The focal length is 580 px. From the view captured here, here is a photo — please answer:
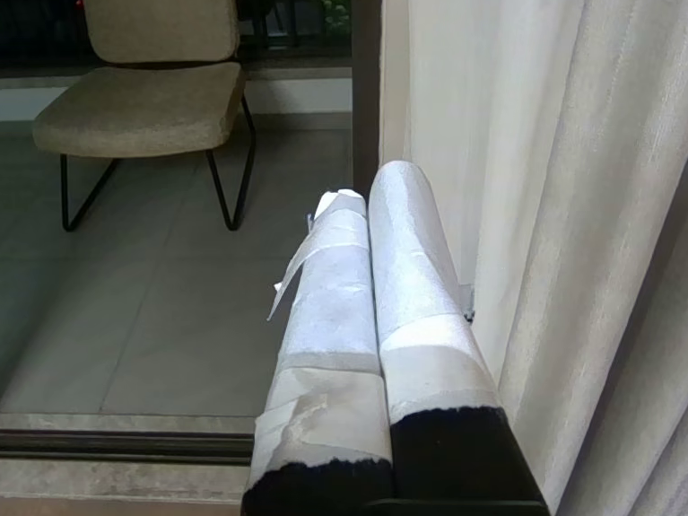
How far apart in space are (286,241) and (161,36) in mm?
925

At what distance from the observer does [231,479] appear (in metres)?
1.32

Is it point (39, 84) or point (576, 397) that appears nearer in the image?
point (576, 397)

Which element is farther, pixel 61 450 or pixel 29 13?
pixel 29 13

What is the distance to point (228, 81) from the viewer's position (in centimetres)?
199.9

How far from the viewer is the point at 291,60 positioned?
2.37m

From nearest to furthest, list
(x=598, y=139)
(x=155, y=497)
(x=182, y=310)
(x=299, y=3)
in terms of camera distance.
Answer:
(x=598, y=139), (x=155, y=497), (x=182, y=310), (x=299, y=3)

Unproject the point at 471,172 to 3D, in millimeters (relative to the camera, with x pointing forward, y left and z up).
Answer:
(709, -156, 104)

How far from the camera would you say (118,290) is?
1.81 metres

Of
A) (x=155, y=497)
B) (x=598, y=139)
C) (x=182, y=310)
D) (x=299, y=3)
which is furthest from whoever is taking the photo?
(x=299, y=3)

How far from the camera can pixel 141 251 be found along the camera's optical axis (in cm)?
193.9

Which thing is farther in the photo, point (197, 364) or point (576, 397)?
point (197, 364)

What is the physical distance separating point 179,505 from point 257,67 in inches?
67.27

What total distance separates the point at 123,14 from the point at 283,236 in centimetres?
101.8

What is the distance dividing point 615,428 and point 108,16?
2111 mm

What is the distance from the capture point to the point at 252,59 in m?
2.35

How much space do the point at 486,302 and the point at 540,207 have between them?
0.680 ft

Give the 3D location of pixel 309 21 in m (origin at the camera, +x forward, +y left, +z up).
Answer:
(2.335, 0.145, 0.975)

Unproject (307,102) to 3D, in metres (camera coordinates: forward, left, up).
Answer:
(2.473, 0.161, 0.672)

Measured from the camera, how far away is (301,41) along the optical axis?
2.38m

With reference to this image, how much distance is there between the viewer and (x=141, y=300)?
5.844 feet

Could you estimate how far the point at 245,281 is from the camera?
1.83 meters

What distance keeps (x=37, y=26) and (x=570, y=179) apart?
2.54 m
